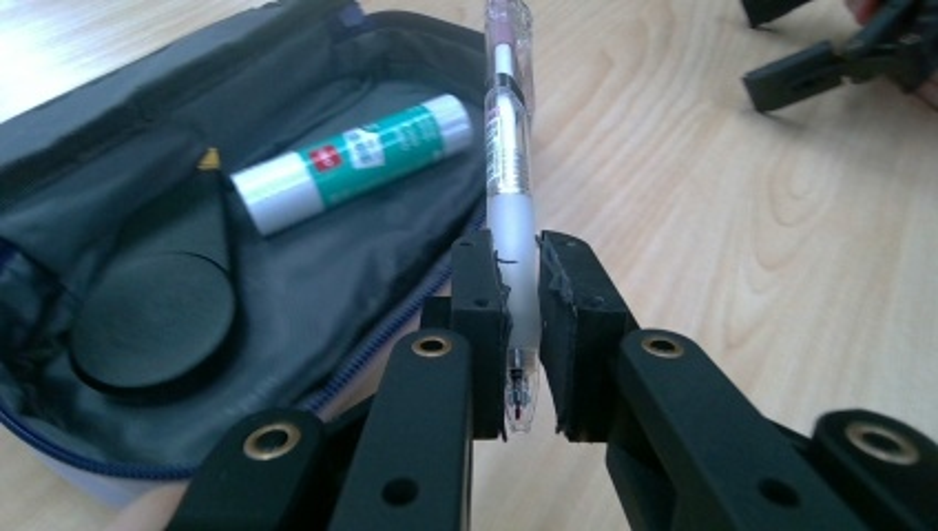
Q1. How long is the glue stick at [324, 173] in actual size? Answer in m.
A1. 0.095 meters

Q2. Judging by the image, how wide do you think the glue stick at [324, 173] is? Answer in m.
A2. 0.023 meters

